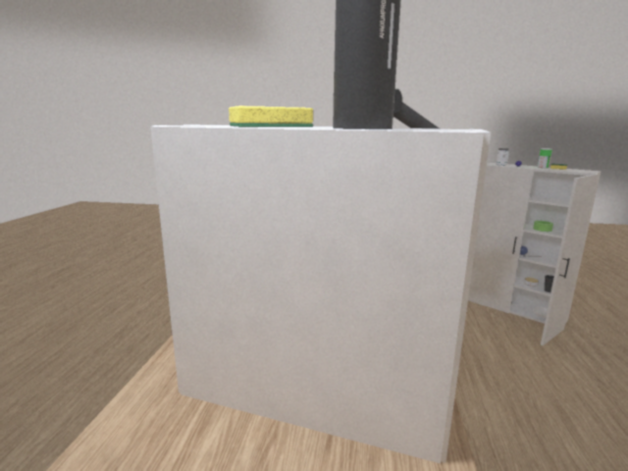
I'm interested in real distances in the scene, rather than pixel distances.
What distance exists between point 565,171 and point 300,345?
2.43 metres

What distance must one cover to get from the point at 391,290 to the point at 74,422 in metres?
1.84

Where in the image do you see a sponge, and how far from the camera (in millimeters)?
(270, 117), 516 millimeters

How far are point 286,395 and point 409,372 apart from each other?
0.19 m

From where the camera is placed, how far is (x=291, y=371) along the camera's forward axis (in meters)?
0.55

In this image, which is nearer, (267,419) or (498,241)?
(267,419)

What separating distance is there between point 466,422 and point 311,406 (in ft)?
4.83

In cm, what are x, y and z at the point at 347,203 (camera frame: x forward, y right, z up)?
(46.0, 4.0, 3.8)

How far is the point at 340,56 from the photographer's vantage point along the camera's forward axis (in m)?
0.45

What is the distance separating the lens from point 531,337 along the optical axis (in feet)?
7.93

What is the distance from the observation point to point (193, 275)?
56.4 centimetres

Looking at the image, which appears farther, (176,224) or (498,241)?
(498,241)

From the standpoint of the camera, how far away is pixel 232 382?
596 mm

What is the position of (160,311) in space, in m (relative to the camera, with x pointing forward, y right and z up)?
(2.685, -1.066, -0.528)

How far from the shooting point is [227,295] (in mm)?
554

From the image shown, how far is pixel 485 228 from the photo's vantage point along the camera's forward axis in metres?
2.70

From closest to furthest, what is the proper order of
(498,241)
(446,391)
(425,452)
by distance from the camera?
(446,391) → (425,452) → (498,241)

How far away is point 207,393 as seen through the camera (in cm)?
62.0
